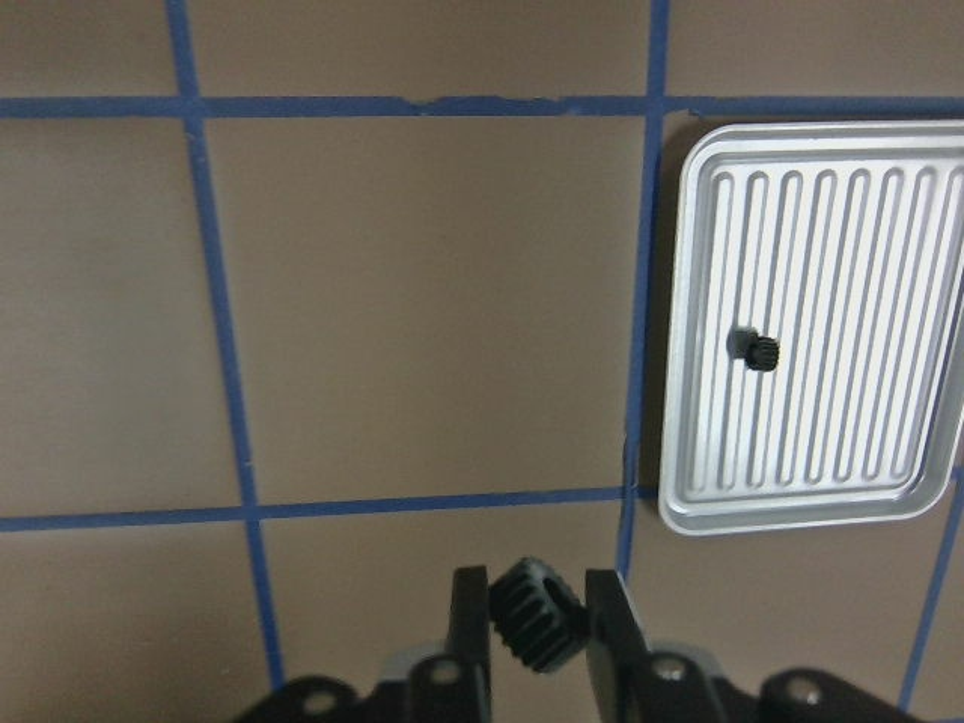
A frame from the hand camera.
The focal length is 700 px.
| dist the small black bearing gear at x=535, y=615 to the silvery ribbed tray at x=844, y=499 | 16 inches. |
